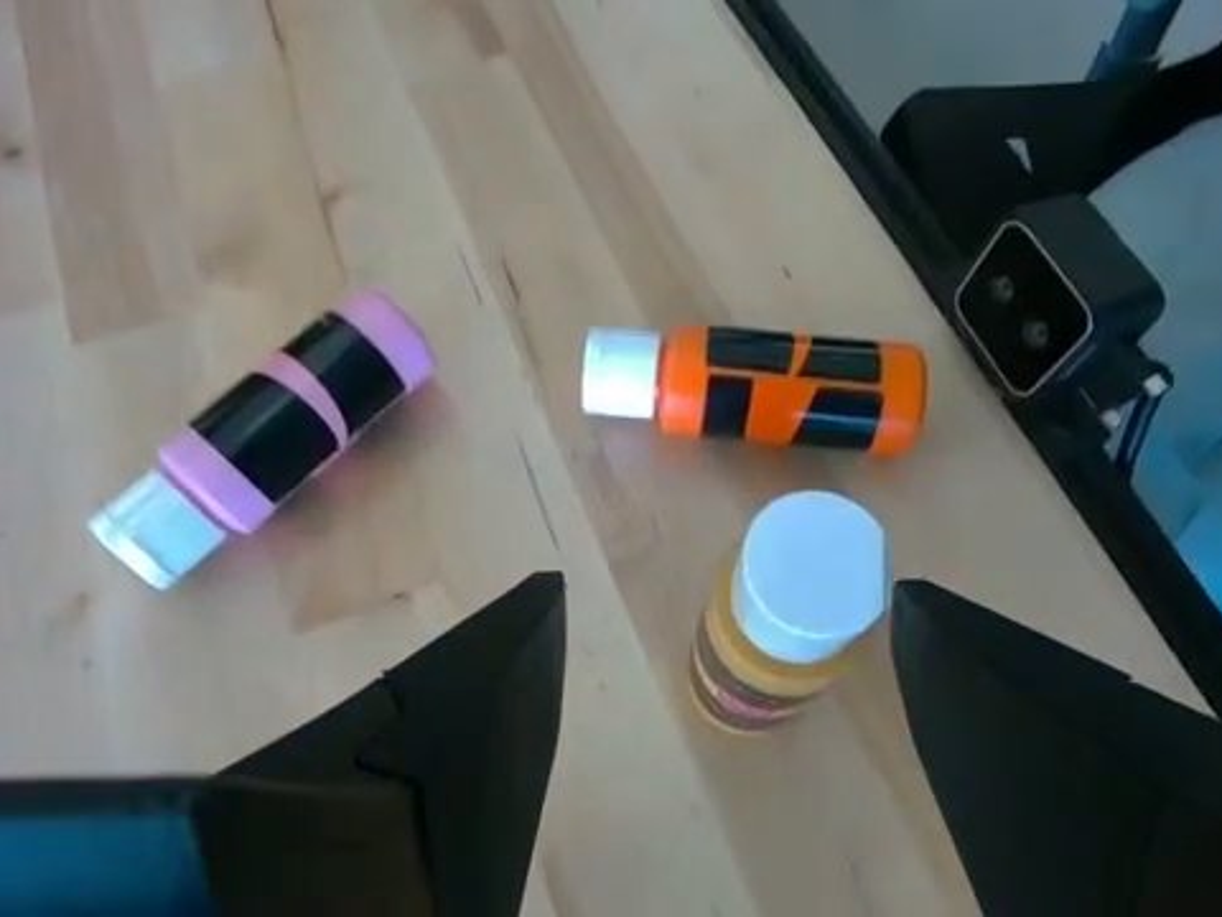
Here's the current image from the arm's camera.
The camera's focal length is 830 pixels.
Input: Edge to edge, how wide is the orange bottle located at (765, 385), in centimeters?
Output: 3.1 centimetres
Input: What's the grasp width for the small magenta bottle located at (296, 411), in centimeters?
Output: 3.2 centimetres
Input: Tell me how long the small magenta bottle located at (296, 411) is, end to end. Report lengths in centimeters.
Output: 9.8 centimetres
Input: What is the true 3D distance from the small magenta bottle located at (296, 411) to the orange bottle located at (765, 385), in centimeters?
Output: 13.0 centimetres
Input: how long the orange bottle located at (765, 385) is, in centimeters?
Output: 9.7 centimetres
